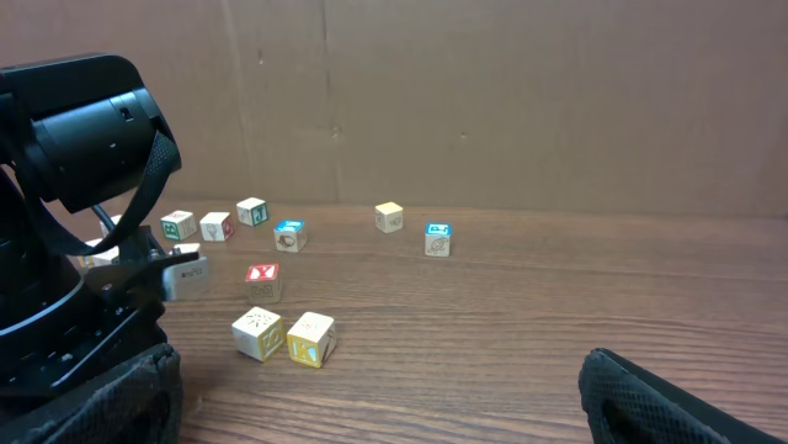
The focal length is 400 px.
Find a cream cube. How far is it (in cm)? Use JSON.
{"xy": [259, 327], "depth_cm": 33.5}
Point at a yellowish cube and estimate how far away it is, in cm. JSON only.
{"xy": [313, 333], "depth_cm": 32.7}
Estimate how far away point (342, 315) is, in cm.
39.6
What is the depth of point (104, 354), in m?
0.191
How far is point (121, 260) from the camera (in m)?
0.258
